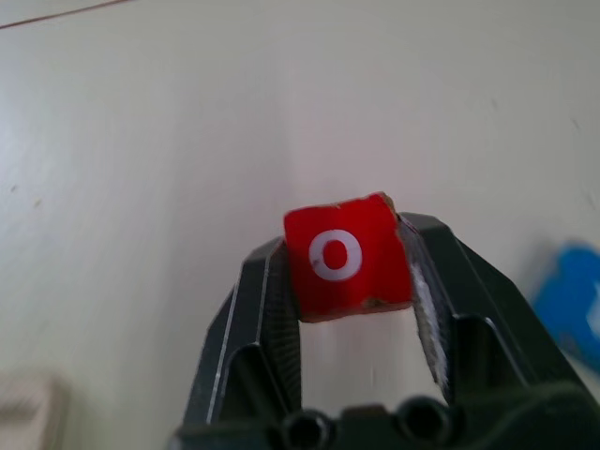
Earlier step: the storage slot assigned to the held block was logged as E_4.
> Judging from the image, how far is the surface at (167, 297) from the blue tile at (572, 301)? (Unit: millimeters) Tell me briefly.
About 134 millimetres, straight-line.
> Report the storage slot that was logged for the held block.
E_4
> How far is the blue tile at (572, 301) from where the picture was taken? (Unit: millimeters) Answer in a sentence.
The camera is 118 millimetres from the blue tile at (572, 301).
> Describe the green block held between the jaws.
The block held between the jaws is red, not green.
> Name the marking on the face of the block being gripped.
a white letter O or zero
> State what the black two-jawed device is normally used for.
gripping and holding objects
